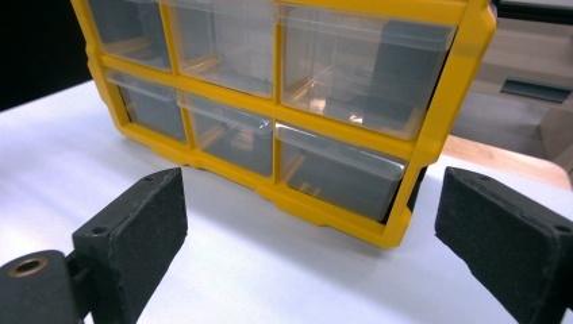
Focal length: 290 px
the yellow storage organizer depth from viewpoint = 0.237 m
